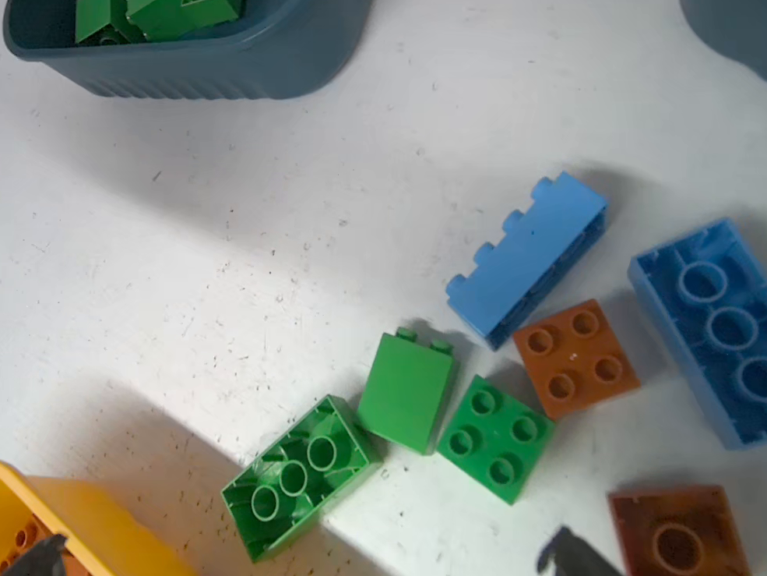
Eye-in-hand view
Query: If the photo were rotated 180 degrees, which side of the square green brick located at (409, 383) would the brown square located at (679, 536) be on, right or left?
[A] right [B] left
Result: [B] left
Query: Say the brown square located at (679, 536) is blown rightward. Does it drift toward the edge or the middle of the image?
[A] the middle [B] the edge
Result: [B] the edge
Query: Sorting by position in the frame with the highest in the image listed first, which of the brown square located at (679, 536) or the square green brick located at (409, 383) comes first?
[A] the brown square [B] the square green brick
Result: [B] the square green brick
